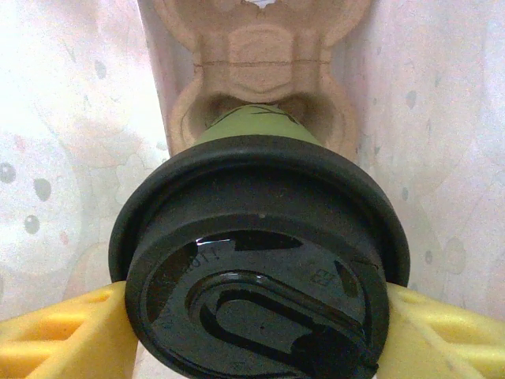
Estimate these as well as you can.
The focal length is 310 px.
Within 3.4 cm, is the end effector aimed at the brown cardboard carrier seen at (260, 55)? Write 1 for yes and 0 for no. 0
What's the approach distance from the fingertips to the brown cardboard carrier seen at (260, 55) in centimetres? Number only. 10.9
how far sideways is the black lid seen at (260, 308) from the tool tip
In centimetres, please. right by 0.1
